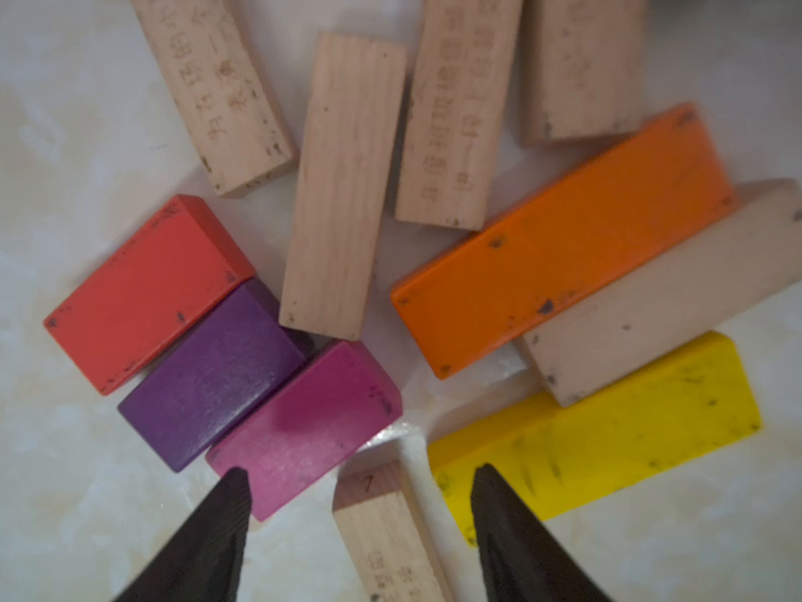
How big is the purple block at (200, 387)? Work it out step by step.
Real span ≈ 5.9 cm
Endpoints: (144, 439), (277, 319)
Span in the image = sqrt((277 - 144)^2 + (439 - 319)^2) = 179 px
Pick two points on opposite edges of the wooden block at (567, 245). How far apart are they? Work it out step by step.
Real span ≈ 3.0 cm
Endpoints: (537, 194), (594, 291)
Span in the image = sqrt((594 - 537)^2 + (291 - 194)^2) = 113 px
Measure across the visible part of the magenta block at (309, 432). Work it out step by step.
Real span ≈ 2.9 cm
Endpoints: (276, 393), (337, 464)
Span in the image = sqrt((337 - 276)^2 + (464 - 393)^2) = 94 px
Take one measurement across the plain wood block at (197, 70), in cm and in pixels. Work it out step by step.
Real span ≈ 2.6 cm
Endpoints: (166, 84), (253, 47)
Span in the image = sqrt((253 - 166)^2 + (84 - 47)^2) = 95 px
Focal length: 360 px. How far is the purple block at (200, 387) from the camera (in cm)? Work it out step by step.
Distance from the camera = focal length * real span / span in the image = 360 * 5.9 / 179 = 11.9 cm
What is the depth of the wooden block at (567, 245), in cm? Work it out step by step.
Distance from the camera = focal length * real span / span in the image = 360 * 3.0 / 113 = 9.6 cm
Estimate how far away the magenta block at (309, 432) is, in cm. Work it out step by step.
Distance from the camera = focal length * real span / span in the image = 360 * 2.9 / 94 = 11.1 cm
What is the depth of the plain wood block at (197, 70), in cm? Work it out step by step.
Distance from the camera = focal length * real span / span in the image = 360 * 2.6 / 95 = 9.9 cm
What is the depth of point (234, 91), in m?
0.10
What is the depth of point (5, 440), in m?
0.14
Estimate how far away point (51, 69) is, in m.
0.11
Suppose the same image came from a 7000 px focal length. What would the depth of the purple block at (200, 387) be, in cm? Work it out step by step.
Distance from the camera = focal length * real span / span in the image = 7000 * 5.9 / 179 = 230.7 cm
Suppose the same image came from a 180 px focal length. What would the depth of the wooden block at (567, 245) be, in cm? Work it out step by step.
Distance from the camera = focal length * real span / span in the image = 180 * 3.0 / 113 = 4.8 cm
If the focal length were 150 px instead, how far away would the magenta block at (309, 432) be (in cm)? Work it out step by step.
Distance from the camera = focal length * real span / span in the image = 150 * 2.9 / 94 = 4.6 cm
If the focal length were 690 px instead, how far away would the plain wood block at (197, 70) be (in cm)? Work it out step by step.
Distance from the camera = focal length * real span / span in the image = 690 * 2.6 / 95 = 18.9 cm
